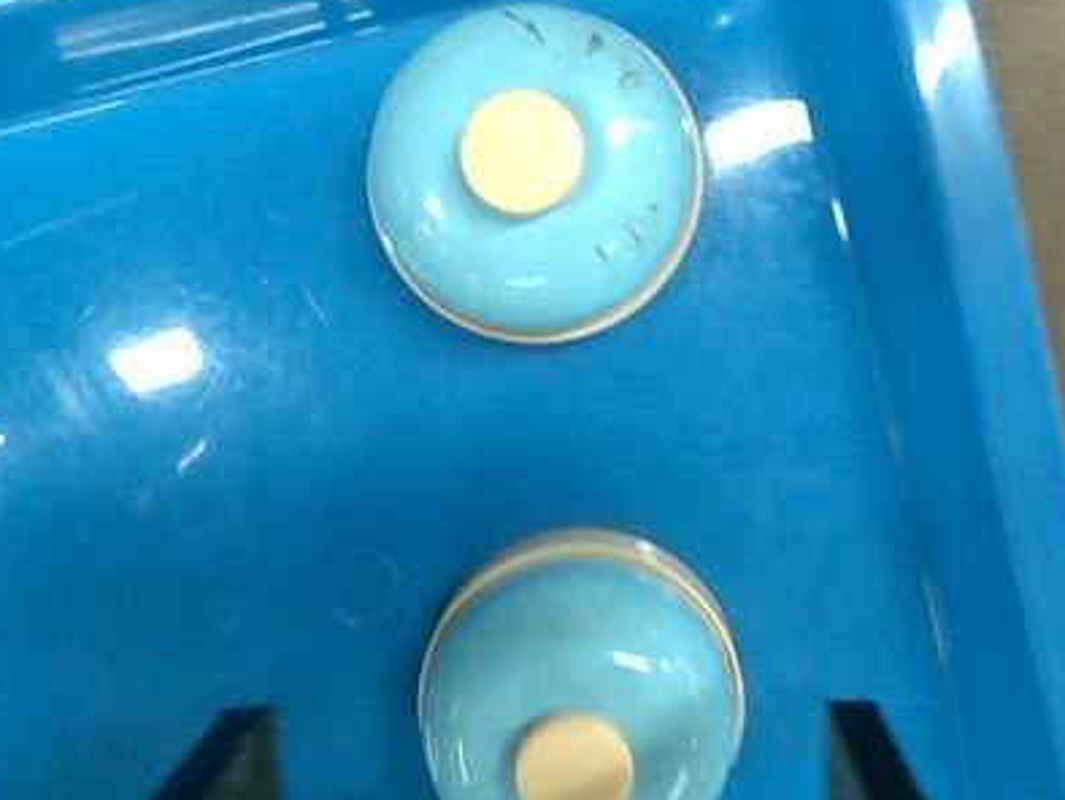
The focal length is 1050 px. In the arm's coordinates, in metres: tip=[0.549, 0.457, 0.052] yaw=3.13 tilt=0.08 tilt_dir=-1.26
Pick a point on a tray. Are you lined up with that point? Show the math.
Tray: at (136, 455)
Where the gripper would land: (559, 691)
Offset right in the image ≈ -0.089 m
Offset up in the image ≈ 0.038 m
Image right, in the arm's axes = (cos(yaw), sin(yaw)) = (cos(3.13), sin(3.13)) = (-1.000, 0.012)
Image up, in the arm's axes = (-sin(yaw), cos(yaw)) = (-0.012, -1.000)
Move = offset right × image right + offset up × image up = -0.089 × (-1.000, 0.012) + 0.038 × (-0.012, -1.000) = (0.089, -0.039) m
New position = tip + move = (0.549, 0.457) + (0.089, -0.039) = (0.638, 0.418) m
Distance to move = √(0.089² + (-0.039)²) = 0.097 m
Lined up (within 0.02 m)? 0.097 ≥ 0.02, so no
